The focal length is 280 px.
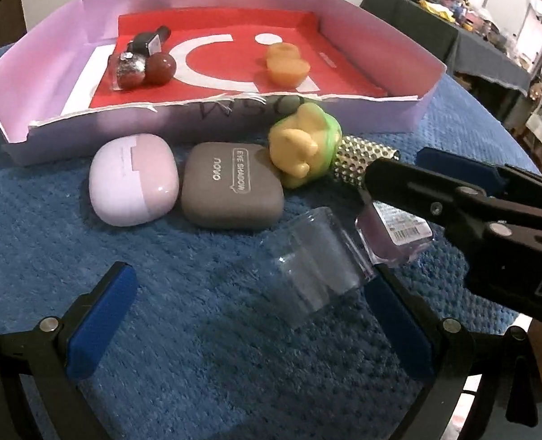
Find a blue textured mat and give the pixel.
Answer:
(4, 237)

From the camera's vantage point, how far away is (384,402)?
0.097 metres

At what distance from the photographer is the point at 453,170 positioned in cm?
14.1

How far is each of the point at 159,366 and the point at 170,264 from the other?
47mm

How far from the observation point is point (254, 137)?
0.164 metres

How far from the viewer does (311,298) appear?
94mm

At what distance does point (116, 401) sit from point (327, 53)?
35.1 centimetres

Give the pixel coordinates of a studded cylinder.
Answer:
(364, 160)

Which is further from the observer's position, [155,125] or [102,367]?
[155,125]

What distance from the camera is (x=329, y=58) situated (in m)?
0.267

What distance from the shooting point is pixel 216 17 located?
0.262 metres

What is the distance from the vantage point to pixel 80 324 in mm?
63

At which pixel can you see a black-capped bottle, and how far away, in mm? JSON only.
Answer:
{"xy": [148, 41], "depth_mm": 179}

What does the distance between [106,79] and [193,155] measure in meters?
0.150

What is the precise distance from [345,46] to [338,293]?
0.975ft

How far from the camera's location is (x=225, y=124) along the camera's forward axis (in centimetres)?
14.6

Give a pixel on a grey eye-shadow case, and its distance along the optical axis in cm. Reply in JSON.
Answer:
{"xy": [233, 187], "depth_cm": 12.6}

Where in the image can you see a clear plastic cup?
(317,259)

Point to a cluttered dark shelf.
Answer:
(454,21)

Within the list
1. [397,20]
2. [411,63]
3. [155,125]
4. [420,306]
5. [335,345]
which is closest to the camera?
[420,306]

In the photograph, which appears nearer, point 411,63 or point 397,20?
point 411,63

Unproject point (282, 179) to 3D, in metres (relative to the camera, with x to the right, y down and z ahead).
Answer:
(0.006, -0.021, 0.140)

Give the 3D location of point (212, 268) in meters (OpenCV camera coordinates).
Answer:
(-0.026, 0.022, 0.122)
